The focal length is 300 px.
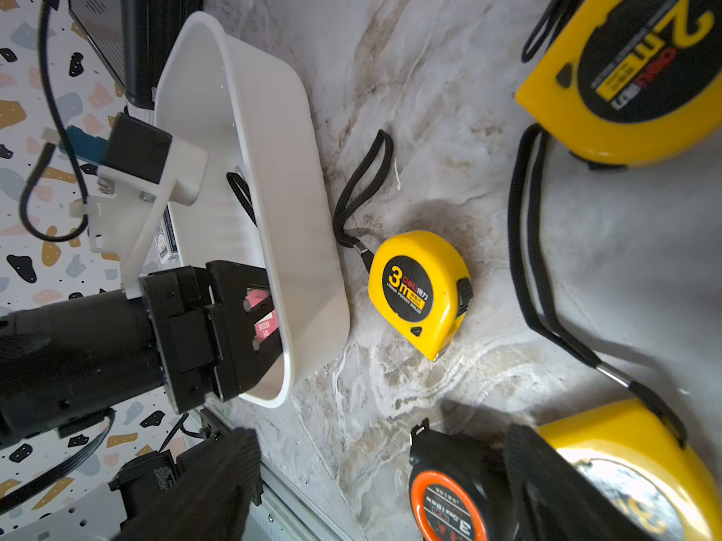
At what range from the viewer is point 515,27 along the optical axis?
0.126m

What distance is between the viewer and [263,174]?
0.581 ft

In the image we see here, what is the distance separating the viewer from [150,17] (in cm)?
29.6

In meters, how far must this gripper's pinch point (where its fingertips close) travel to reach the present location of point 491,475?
0.088

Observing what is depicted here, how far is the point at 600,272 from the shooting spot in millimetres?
119

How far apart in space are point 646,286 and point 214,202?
330 mm

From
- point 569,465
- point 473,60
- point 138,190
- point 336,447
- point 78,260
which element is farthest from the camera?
point 78,260

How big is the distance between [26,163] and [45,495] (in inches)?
21.83

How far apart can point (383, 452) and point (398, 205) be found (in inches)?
7.00

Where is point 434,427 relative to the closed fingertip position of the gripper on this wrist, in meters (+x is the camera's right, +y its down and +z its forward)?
(0.041, 0.046, 0.102)

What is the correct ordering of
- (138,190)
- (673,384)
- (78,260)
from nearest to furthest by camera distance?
(673,384) < (138,190) < (78,260)

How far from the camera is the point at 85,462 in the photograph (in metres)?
0.637

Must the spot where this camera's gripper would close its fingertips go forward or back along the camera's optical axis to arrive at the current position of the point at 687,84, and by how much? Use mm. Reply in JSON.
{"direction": "back", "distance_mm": 19}

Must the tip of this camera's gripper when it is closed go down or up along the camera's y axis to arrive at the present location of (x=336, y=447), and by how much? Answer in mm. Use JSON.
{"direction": "down", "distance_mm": 102}

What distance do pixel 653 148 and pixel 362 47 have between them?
16.3 centimetres

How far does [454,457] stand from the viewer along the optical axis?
15.4cm

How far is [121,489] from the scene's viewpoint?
40.1 centimetres

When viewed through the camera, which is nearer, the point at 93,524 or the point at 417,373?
the point at 417,373

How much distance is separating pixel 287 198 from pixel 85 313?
11.1 centimetres

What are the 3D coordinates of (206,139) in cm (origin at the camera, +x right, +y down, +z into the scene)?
(-14.5, -11.7, 30.1)

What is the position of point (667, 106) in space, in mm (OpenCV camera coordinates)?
(87, -44, 80)

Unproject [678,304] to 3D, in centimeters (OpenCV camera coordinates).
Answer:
(11.7, 1.2, 10.3)

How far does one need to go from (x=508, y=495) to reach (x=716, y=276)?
12.5cm

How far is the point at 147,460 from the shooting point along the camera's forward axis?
438 mm

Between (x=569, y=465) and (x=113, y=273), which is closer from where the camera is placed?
(x=569, y=465)

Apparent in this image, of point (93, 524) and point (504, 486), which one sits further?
point (93, 524)

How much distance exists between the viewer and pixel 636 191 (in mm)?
107
